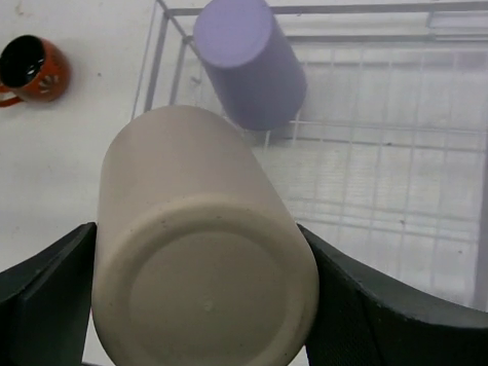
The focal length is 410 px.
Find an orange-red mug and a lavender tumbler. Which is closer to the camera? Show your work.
Orange-red mug: at (45, 70), depth ≈ 49.0 cm
Lavender tumbler: at (253, 68), depth ≈ 29.1 cm
Comparison: 29.1 < 49.0
Closer: lavender tumbler
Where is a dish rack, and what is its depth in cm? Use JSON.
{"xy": [389, 163], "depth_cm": 40.6}
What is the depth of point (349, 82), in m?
0.431
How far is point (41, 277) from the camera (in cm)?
9.3
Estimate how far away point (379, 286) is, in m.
0.087
